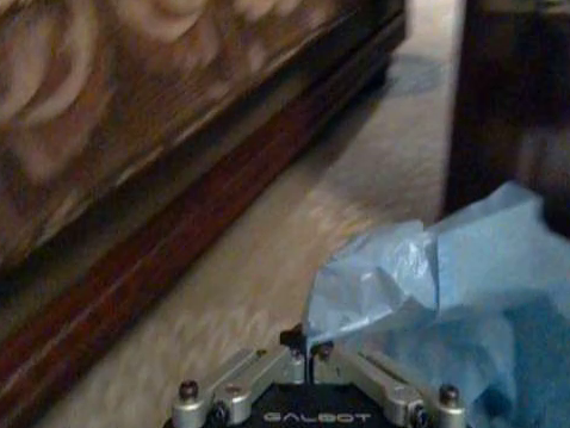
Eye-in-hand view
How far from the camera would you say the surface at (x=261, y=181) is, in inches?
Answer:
~30.7 inches
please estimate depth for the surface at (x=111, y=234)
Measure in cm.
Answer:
~54.4 centimeters
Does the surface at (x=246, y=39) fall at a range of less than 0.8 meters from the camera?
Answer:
yes
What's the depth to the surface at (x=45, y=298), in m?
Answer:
~0.485 meters
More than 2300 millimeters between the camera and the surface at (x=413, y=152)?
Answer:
no
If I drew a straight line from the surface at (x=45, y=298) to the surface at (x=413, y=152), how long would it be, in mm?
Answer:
~831 millimeters
